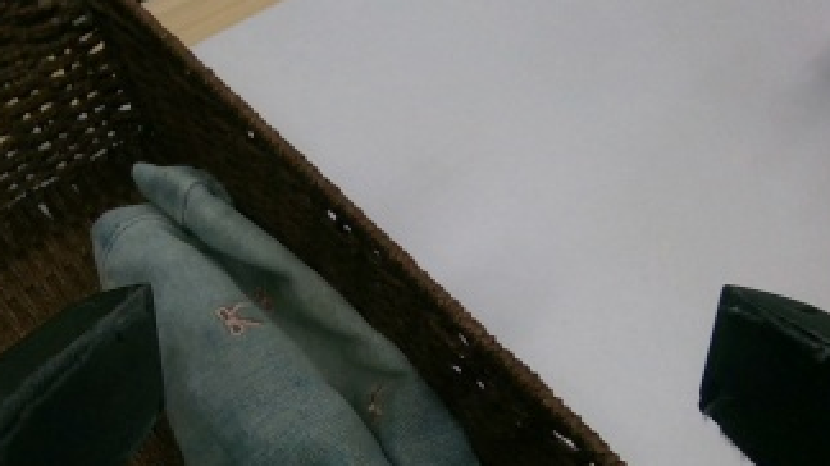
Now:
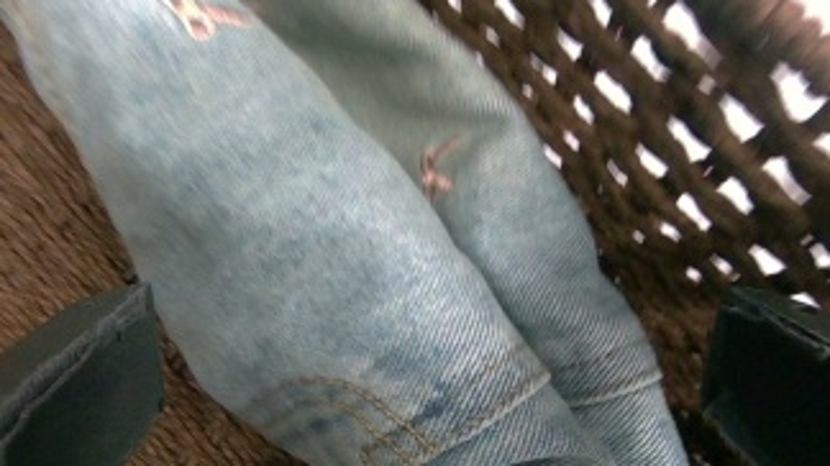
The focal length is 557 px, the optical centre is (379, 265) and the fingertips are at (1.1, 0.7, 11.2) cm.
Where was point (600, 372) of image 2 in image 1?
out of view
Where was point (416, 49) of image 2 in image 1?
[356, 337]
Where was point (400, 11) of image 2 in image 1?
[346, 317]
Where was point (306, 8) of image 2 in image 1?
[298, 312]
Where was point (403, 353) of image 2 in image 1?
out of view
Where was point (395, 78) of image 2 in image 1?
[349, 349]
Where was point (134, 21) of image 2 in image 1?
[202, 328]
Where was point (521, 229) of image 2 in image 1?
[420, 439]
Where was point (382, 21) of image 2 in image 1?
[337, 322]
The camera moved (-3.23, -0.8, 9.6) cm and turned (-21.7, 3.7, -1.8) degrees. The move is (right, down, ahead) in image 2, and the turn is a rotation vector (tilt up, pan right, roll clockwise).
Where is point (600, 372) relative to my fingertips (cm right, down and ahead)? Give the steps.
Same point in image 1: out of view, so can't triangulate
Depth ≈ 11.8 cm
Right of the camera = (x - centre x) × depth / focal length = (600 - 379) × 11.8 / 557 = 4.7 cm
Down from the camera = (y - centre y) × depth / focal length = (372 - 265) × 11.8 / 557 = 2.3 cm
From the fingertips = (right, down, depth) - fingertips = (4.7, 2.3, 11.8) - (1.1, 0.7, 11.2) = (3.6, 1.6, 0.6) cm
Would the fingertips close on that exact spot? maybe
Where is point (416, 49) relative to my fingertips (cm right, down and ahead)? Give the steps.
Same point in image 1: (356, 337)
Lens distortion: small
Without the rotation = (356, 337) rotated by (21.7, -3.7, 1.8) degrees = (319, 121)
Shift in x = 319 - 416 = -97 px
Pixels from centre = 319 - 379 = -60 px
Depth = (focal length × move right - pixels from centre × move ahead) / shift = (557 × (-3.23) - (-60) × 9.6) / (-97) = (-1799.11 - (-576)) / (-97) = -1223.11 / (-97) = 12.6 cm
Right of the camera = (x - centre x) × depth / focal length = (416 - 379) × 12.6 / 557 = 0.8 cm
Down from the camera = (y - centre y) × depth / focal length = (49 - 265) × 12.6 / 557 = -4.9 cm
From the fingertips = (right, down, depth) - fingertips = (0.8, -4.9, 12.6) - (1.1, 0.7, 11.2) = (-0.3, -5.6, 1.4) cm
Would the fingertips close on that exact spot? no
